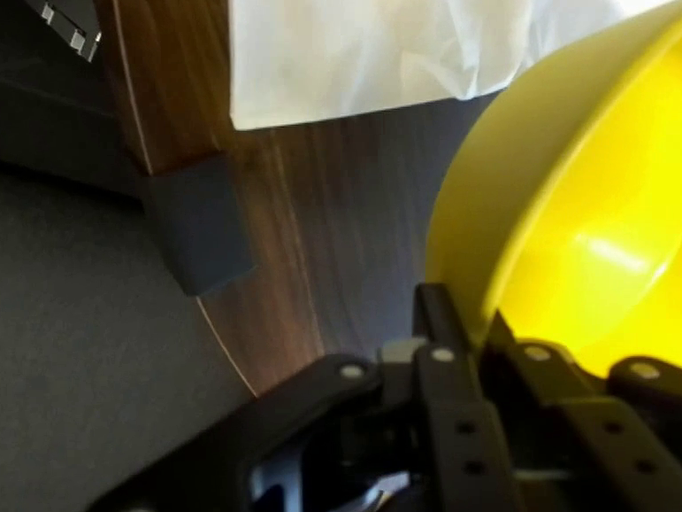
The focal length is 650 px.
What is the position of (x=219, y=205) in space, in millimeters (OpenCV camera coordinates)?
(-42, -17, 222)

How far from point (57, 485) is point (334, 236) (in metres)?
0.99

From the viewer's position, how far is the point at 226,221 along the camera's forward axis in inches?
8.92

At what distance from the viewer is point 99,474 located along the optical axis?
109.1 centimetres

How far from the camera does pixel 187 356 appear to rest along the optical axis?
1.11 m

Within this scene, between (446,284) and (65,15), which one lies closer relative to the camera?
(446,284)

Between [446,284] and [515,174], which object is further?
[446,284]

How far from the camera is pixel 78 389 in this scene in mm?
994

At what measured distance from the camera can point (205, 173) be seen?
21.4cm

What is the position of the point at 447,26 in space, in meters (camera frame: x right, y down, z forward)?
(0.038, -0.083, 0.236)

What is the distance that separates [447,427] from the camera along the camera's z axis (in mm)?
96

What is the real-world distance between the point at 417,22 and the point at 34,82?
1.07 metres

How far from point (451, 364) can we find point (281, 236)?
0.13 metres

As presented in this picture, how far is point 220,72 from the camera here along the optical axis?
0.662 ft

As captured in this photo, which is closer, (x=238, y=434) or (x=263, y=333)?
(x=238, y=434)

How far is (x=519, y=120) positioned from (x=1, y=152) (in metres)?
1.19

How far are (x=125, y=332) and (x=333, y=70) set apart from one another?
2.900 feet

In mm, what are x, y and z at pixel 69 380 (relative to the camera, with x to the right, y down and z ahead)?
(-413, 189, 980)

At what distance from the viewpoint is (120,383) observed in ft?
3.41

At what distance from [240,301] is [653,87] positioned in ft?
0.52

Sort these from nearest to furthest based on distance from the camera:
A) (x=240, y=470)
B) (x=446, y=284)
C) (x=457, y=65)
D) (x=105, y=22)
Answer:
(x=240, y=470) < (x=446, y=284) < (x=105, y=22) < (x=457, y=65)

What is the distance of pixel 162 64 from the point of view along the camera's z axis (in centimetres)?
19.1

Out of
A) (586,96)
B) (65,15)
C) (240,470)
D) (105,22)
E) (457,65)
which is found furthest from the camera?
(65,15)
